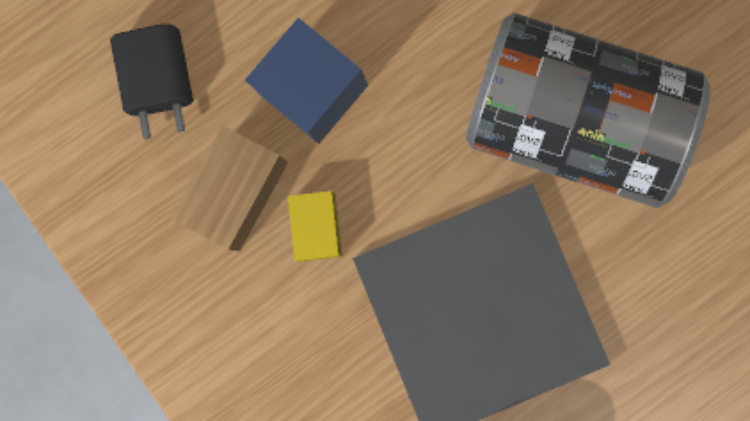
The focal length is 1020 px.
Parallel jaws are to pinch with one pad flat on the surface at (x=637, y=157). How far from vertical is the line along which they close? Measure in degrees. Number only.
34
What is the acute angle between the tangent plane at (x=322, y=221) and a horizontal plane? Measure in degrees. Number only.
0
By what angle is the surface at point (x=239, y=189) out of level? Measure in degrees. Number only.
0
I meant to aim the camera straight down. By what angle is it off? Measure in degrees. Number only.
6
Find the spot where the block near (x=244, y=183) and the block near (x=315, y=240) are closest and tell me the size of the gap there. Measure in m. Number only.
0.012
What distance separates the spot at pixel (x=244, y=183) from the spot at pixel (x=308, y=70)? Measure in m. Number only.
0.069
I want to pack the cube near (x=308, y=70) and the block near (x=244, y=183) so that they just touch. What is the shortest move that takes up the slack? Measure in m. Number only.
0.018
